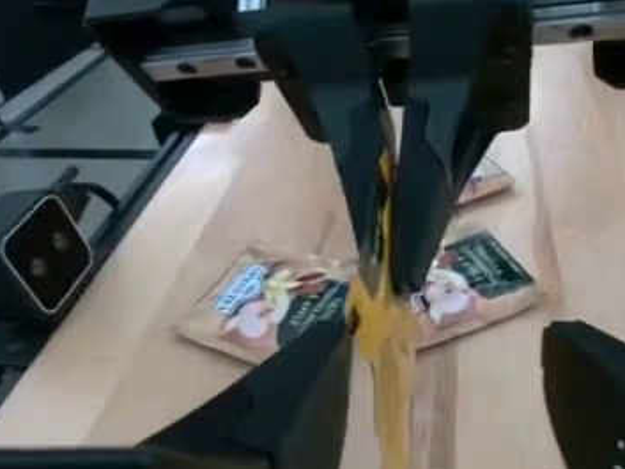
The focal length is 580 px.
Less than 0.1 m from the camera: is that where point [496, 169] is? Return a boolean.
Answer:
false
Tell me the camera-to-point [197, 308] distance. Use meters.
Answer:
roughly 0.277 m
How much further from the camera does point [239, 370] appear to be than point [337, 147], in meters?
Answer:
roughly 0.094 m
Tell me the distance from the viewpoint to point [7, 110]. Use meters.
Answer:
roughly 2.474 m
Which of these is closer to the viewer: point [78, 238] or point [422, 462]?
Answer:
point [422, 462]
